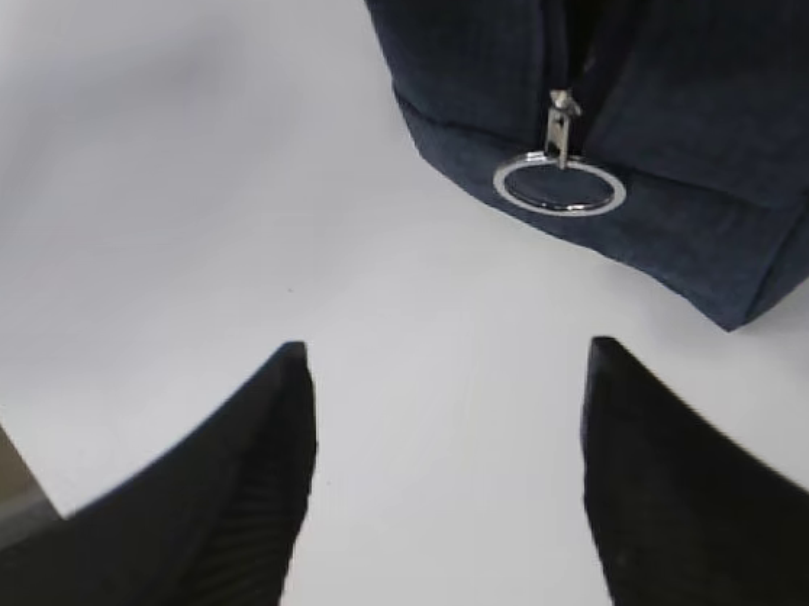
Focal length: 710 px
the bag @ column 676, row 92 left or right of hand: right
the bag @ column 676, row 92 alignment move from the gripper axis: right by 4.1 cm and up by 4.5 cm
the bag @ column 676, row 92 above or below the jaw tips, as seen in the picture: above
